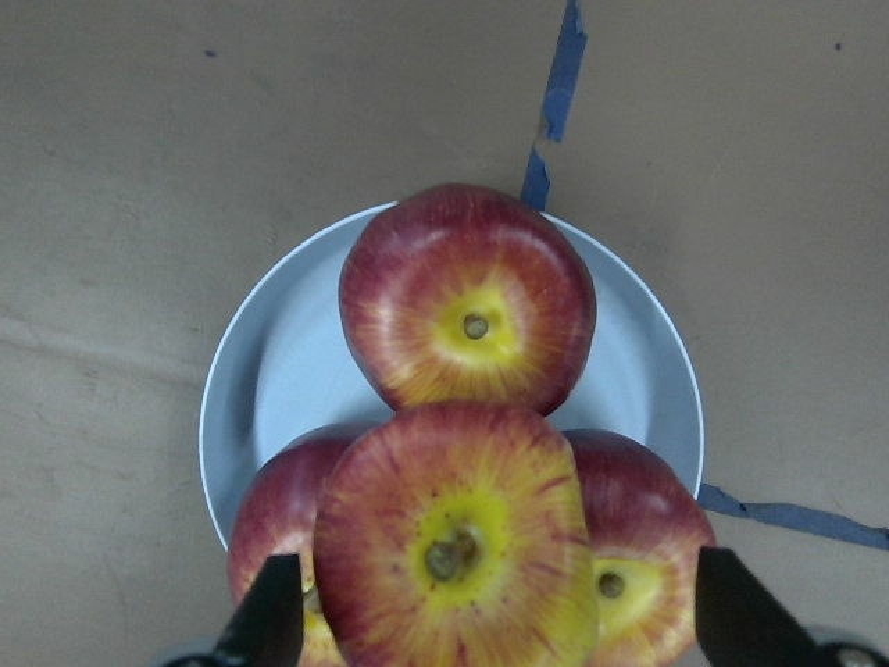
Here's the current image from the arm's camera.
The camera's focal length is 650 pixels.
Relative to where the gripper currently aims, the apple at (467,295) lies 0.7 cm to the left and 6.7 cm up.
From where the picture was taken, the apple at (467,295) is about 17.6 cm away.
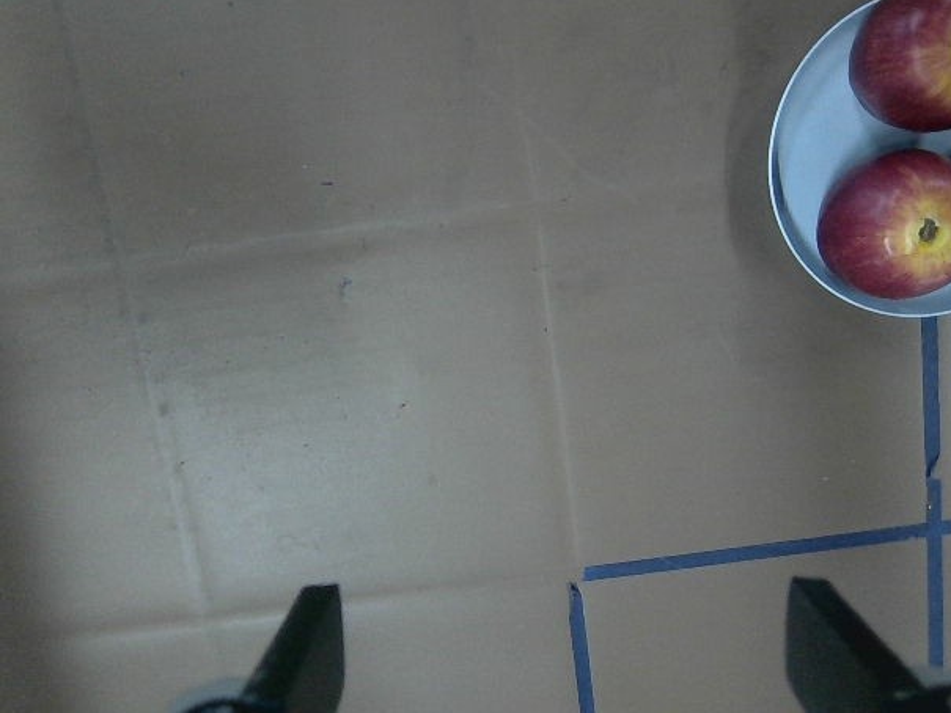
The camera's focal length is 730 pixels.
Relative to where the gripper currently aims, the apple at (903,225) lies 18.7 cm to the right and 9.3 cm up.
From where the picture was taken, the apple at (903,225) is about 36.9 cm away.
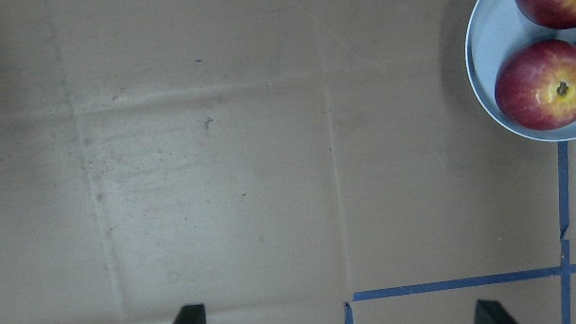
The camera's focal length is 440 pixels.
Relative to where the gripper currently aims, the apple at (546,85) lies 18.7 cm to the right and 9.4 cm up.
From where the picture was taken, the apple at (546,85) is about 36.6 cm away.
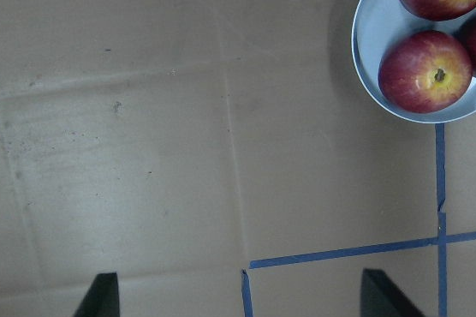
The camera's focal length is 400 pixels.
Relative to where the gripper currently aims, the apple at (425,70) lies 18.5 cm to the right and 9.8 cm up.
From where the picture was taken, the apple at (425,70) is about 36.3 cm away.
